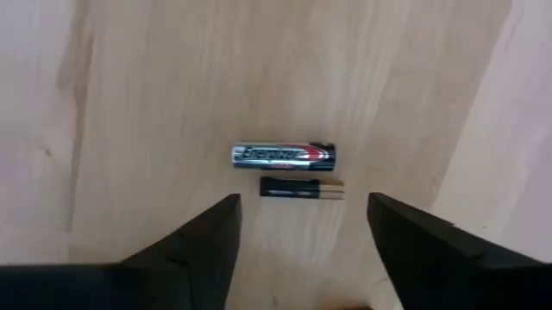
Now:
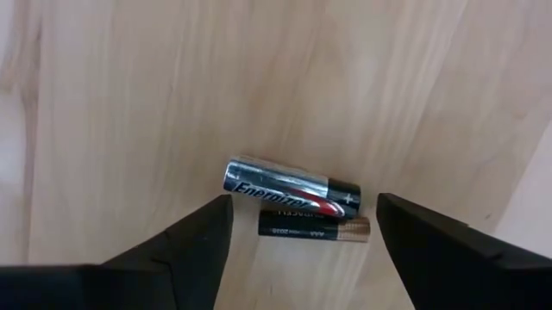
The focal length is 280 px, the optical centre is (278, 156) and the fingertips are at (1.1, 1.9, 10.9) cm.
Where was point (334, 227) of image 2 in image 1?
[316, 187]
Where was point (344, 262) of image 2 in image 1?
[326, 217]
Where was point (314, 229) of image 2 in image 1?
[302, 189]
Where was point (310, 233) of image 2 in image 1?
[299, 193]
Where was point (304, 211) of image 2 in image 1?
[293, 175]
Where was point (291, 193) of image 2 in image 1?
[282, 158]
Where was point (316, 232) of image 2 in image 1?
[303, 192]
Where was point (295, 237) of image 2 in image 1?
[288, 197]
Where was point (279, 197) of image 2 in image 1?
[275, 164]
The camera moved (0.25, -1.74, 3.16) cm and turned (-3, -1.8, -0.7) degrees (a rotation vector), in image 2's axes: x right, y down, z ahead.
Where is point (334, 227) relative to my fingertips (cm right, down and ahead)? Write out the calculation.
In image 1: (316, 187)
Lens distortion: small
Without the rotation = (316, 187) rotated by (3, 1.8, 0.7) degrees = (325, 173)
Parallax in y = 173 - 227 = -54 px
Pixels from centre = 173 - 156 = 17 px
Depth = (focal length · move down - pixels from centre · move ahead) / parallax = (280 · (-1.74) - 17 · 3.16) / (-54) = (-487.2 - 53.72) / (-54) = -540.92 / (-54) = 10.0 cm
Right of the camera = (x - centre x) · depth / focal length = (334 - 278) · 10.0 / 280 = 2.0 cm
Down from the camera = (y - centre y) · depth / focal length = (227 - 156) · 10.0 / 280 = 2.5 cm
From the fingertips = (right, down, depth) - fingertips = (2.0, 2.5, 10.0) - (1.1, 1.9, 10.9) = (0.9, 0.6, -0.9) cm
Is that point where the fingertips would close? yes
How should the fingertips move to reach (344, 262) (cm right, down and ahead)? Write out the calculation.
In image 1: (326, 217)
Lens distortion: small
Without the rotation = (326, 217) rotated by (3, 1.8, 0.7) degrees = (334, 203)
Parallax in y = 203 - 262 = -59 px
Pixels from centre = 203 - 156 = 47 px
Depth = (focal length · move down - pixels from centre · move ahead) / parallax = (280 · (-1.74) - 47 · 3.16) / (-59) = (-487.2 - 148.52) / (-59) = -635.72 / (-59) = 10.8 cm
Right of the camera = (x - centre x) · depth / focal length = (344 - 278) · 10.8 / 280 = 2.5 cm
Down from the camera = (y - centre y) · depth / focal length = (262 - 156) · 10.8 / 280 = 4.1 cm
From the fingertips = (right, down, depth) - fingertips = (2.5, 4.1, 10.8) - (1.1, 1.9, 10.9) = (1.4, 2.2, -0.1) cm
Is that point where the fingertips would close? no
